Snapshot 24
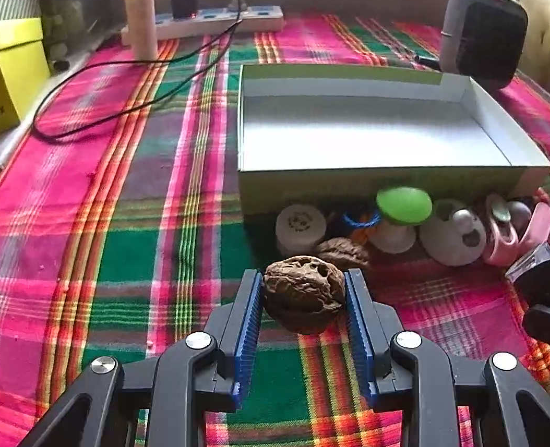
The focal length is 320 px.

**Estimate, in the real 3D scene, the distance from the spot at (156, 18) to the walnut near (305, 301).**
about 51.3 cm

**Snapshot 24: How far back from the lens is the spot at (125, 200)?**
about 20.6 cm

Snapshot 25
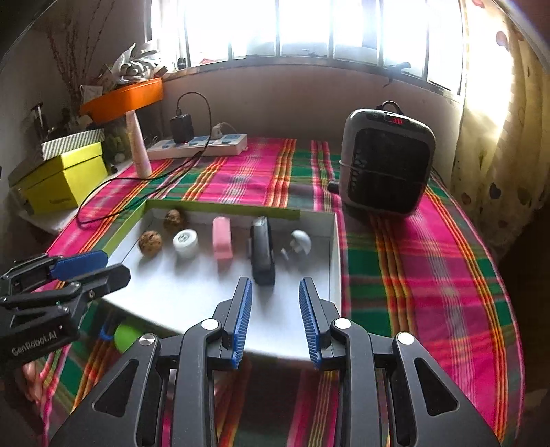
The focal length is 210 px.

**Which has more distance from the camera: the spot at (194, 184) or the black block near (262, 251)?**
the spot at (194, 184)

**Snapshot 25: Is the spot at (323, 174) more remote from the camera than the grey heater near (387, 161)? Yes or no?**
yes

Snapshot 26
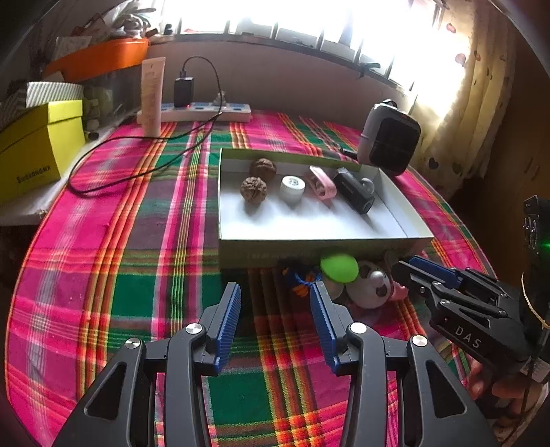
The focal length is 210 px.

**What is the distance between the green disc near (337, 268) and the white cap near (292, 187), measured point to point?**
about 11.2 cm

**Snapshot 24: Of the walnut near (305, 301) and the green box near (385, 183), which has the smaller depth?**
the walnut

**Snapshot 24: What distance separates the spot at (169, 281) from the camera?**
about 17.0 cm

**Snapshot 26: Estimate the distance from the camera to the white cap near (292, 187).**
about 23.0 cm

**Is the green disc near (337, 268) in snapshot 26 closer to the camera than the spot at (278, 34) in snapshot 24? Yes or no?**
yes

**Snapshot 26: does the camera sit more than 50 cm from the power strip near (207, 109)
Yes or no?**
no

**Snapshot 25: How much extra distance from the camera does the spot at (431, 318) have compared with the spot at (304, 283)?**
about 3.8 cm

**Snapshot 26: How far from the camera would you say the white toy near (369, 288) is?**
about 16.3 cm

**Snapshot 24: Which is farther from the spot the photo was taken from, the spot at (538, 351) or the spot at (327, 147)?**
the spot at (327, 147)

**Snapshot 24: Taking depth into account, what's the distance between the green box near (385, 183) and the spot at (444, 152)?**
about 10.5 cm

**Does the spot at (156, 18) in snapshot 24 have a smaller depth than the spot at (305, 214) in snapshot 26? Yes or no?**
no

